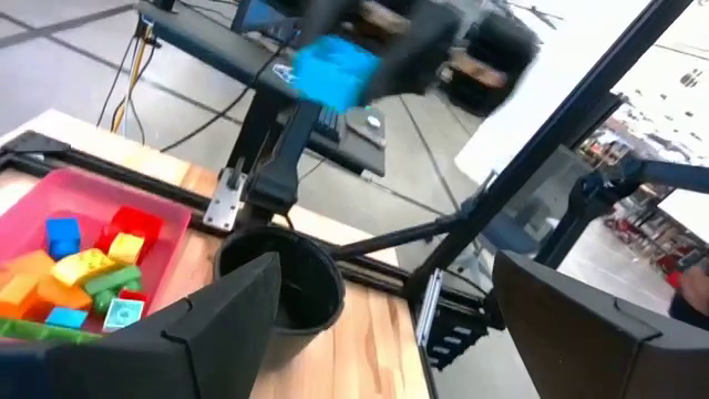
Query: If the image is read out row by row starting from the top, is the small blue block near (68, 317) reached after the smooth blue plastic block near (334, 64)?
Result: Yes.
Query: If they were matching objects, which would take up more pixels in this wrist-camera shot, the small blue block near (68, 317) or the smooth blue plastic block near (334, 64)?
Result: The smooth blue plastic block.
Query: If the smooth blue plastic block near (334, 64) is ranked as less distant from the camera than the small blue block near (68, 317), is that ranking correct or wrong?
Result: Correct.
Query: If the smooth blue plastic block near (334, 64) had been mistakenly moved to exactly where the small blue block near (68, 317) is, which way would it need to go back in the image, right or left?
Result: Right.
Query: If each object's y is its pixel distance from the top edge of the image, which is nearer zero, the small blue block near (68, 317) or the smooth blue plastic block near (334, 64)?
Result: The smooth blue plastic block.
Query: Would taping a card over the left half of the image leave the small blue block near (68, 317) mostly uncovered?
Result: No.
